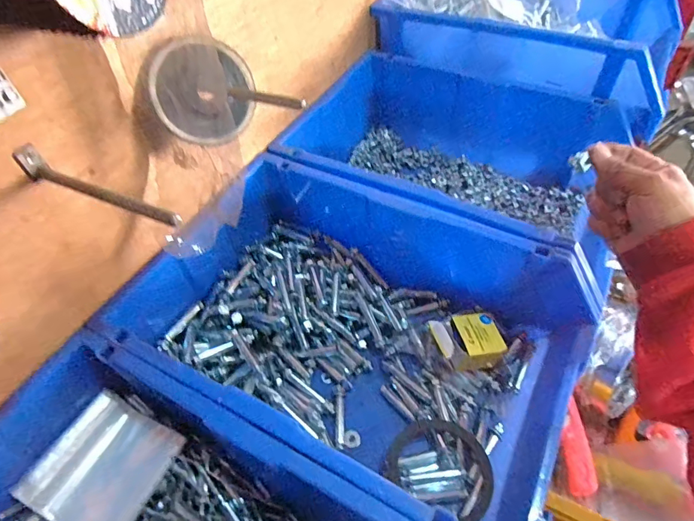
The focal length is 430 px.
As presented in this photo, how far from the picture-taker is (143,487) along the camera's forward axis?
0.417 m

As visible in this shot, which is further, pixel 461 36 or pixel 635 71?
pixel 461 36

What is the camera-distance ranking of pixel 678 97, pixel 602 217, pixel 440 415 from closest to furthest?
pixel 602 217 → pixel 440 415 → pixel 678 97

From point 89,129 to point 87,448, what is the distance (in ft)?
0.998

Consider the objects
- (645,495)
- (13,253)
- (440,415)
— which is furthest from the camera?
(645,495)

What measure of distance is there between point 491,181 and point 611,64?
22.5cm

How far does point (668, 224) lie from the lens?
0.359 m

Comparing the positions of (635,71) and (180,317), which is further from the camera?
(635,71)

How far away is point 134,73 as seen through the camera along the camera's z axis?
0.369 m

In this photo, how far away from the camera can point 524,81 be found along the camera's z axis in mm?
643

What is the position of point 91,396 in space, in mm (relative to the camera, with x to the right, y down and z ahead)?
(-261, 139, 442)

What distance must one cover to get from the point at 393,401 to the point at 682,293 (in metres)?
0.301

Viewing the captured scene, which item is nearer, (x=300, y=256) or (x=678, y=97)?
(x=300, y=256)

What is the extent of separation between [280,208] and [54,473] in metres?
0.381

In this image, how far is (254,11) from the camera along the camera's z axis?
0.475m

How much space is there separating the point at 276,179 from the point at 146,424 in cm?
32.4

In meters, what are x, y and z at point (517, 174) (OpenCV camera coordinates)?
(0.281, -0.142, 0.716)

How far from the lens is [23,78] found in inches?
12.14

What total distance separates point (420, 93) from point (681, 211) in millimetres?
465

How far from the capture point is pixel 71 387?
1.398 feet

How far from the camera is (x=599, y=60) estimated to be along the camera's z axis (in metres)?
0.576

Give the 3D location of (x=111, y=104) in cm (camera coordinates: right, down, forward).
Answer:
(-20.2, -13.4, 37.3)

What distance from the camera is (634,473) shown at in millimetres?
575
